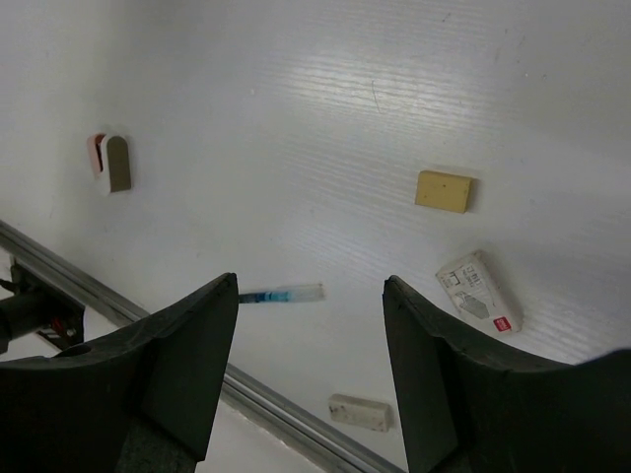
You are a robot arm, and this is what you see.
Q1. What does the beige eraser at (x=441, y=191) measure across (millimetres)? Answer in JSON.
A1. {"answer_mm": 22}

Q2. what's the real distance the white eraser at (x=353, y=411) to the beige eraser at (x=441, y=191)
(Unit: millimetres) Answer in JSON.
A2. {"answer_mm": 203}

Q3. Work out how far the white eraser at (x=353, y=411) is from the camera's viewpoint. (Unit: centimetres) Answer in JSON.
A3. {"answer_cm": 32.9}

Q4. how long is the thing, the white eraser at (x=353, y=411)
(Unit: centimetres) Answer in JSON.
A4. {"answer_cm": 5.4}

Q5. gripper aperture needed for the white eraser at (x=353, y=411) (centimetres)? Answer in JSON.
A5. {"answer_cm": 2.3}

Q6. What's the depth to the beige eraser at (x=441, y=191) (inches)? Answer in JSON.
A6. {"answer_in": 9.6}

